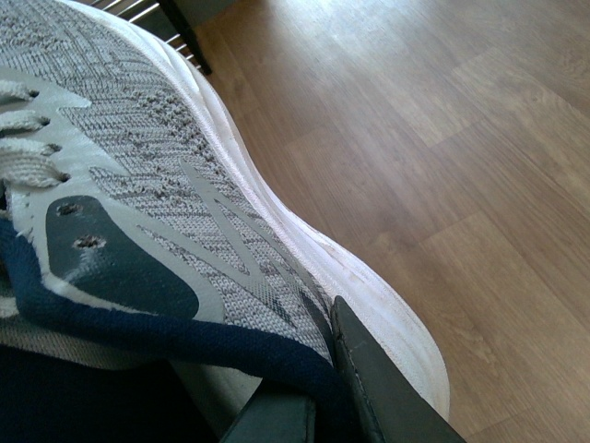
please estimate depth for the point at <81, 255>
Its depth is about 2.6 inches.
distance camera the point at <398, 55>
Somewhere near 29.7 inches.
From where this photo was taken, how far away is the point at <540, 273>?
Roughly 19.9 inches from the viewpoint.
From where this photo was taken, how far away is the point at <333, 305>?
I'd estimate 3.4 inches.
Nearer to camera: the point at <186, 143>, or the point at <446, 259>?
The point at <186, 143> sits closer.
